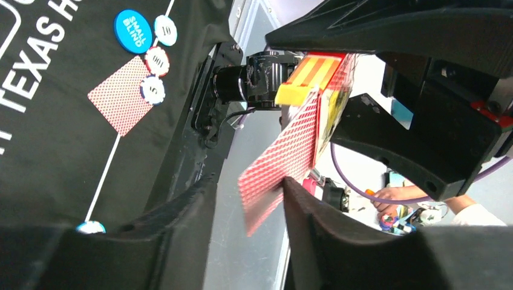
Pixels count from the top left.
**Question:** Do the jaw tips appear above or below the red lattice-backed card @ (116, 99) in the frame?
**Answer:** below

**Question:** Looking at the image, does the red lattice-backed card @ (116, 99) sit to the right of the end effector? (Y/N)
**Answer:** N

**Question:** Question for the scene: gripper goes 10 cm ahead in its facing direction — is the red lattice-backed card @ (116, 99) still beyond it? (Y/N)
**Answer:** Y

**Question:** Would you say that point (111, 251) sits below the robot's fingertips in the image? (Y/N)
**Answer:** Y

